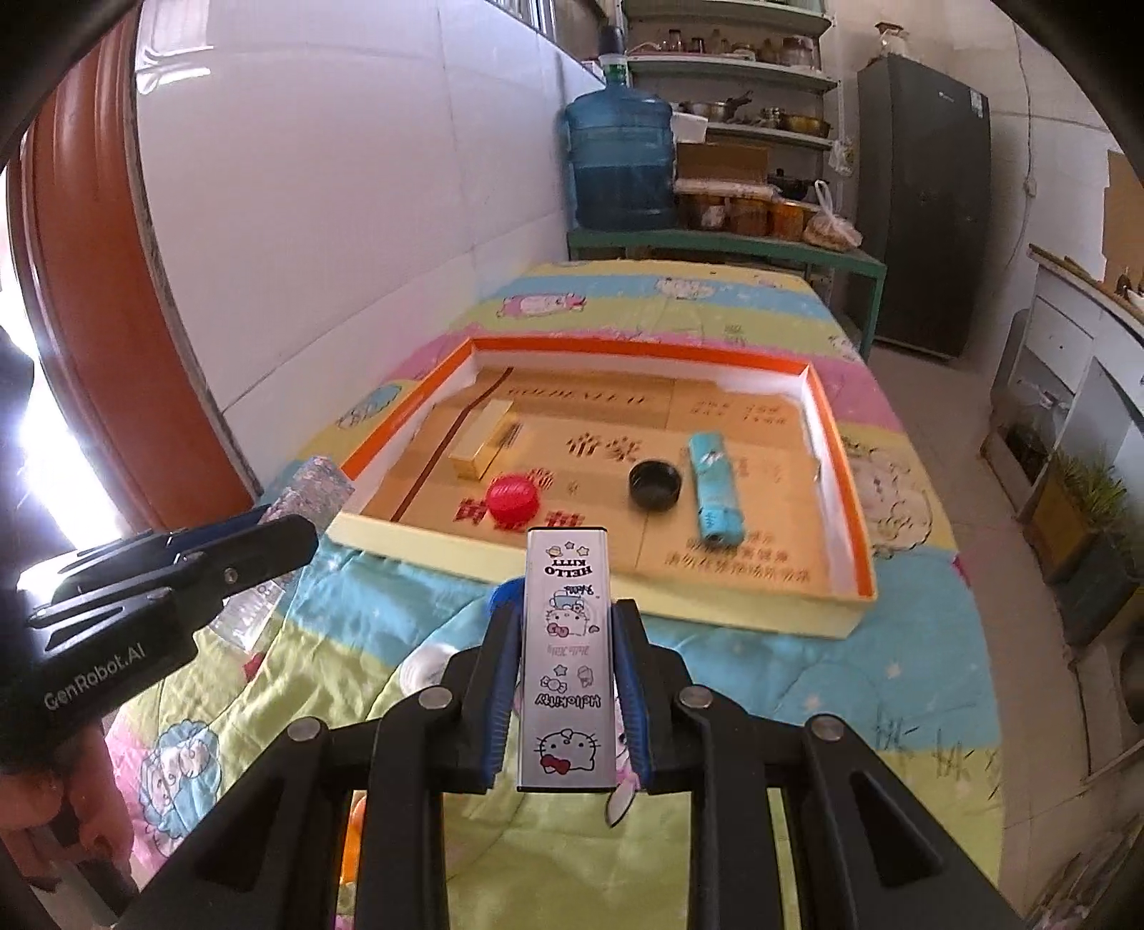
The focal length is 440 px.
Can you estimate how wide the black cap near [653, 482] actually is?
I'd put it at 3.0 cm.
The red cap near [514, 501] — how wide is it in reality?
Around 2.9 cm, I'd say.
